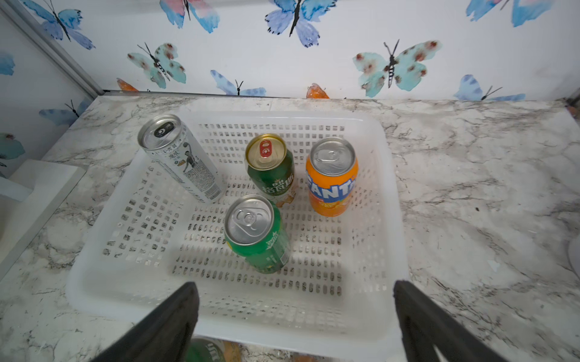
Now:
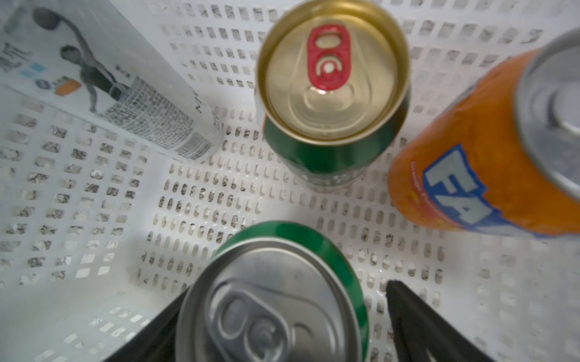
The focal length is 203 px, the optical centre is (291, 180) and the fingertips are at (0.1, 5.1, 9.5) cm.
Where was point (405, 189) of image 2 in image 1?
[311, 195]
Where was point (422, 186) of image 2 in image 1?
[310, 189]
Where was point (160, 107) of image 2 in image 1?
[204, 170]
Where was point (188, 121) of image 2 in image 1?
[213, 177]
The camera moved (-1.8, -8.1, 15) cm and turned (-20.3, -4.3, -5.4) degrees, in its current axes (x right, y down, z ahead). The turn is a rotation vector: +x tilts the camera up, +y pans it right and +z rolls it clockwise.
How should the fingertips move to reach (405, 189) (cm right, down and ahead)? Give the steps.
Match in image 1: (311, 195)
Lens distortion: small
Corrected for the turn = (311, 195) rotated by (20.3, 4.3, 5.4) degrees = (330, 124)
Parallax in x = 330 - 405 = -75 px
Pixels from centre = 330 - 291 = 39 px
Depth = (focal length * move right - pixels from centre * move ahead) / parallax = (203 * (-1.8) - 39 * 15) / (-75) = (-365.4 - 585) / (-75) = -950.4 / (-75) = 12.7 cm
Right of the camera = (x - centre x) * depth / focal length = (405 - 291) * 12.7 / 203 = 7.1 cm
Down from the camera = (y - centre y) * depth / focal length = (189 - 180) * 12.7 / 203 = 0.6 cm
Offset = (right, down, depth) - fingertips = (7.1, 0.6, 12.7) - (0.1, 5.1, 9.5) = (7.0, -4.5, 3.2) cm
Between the fingers? no
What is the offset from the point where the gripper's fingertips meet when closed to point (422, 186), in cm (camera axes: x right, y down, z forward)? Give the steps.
Match in image 1: (310, 189)
Lens distortion: small
Corrected for the turn = (310, 189) rotated by (20.3, 4.3, 5.4) degrees = (329, 117)
Parallax in x = 329 - 422 = -93 px
Pixels from centre = 329 - 291 = 38 px
Depth = (focal length * move right - pixels from centre * move ahead) / parallax = (203 * (-1.8) - 38 * 15) / (-93) = (-365.4 - 570) / (-93) = -935.4 / (-93) = 10.1 cm
Right of the camera = (x - centre x) * depth / focal length = (422 - 291) * 10.1 / 203 = 6.5 cm
Down from the camera = (y - centre y) * depth / focal length = (186 - 180) * 10.1 / 203 = 0.3 cm
Offset = (right, down, depth) - fingertips = (6.5, 0.3, 10.1) - (0.1, 5.1, 9.5) = (6.4, -4.8, 0.6) cm
Between the fingers? no
